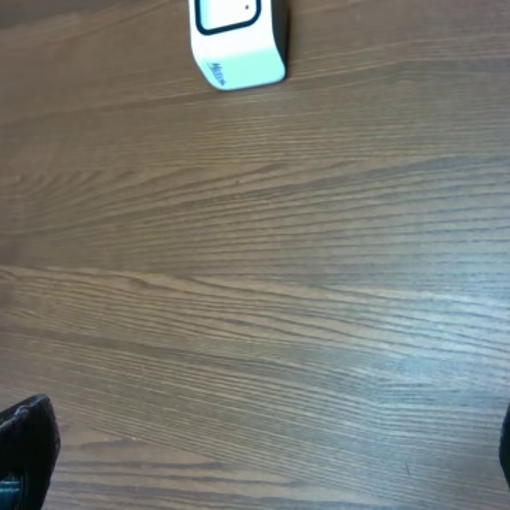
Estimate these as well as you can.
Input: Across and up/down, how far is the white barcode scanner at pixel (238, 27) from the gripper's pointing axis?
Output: left by 39 millimetres, up by 86 millimetres
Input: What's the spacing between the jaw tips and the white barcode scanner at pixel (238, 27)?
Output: approx. 431 millimetres
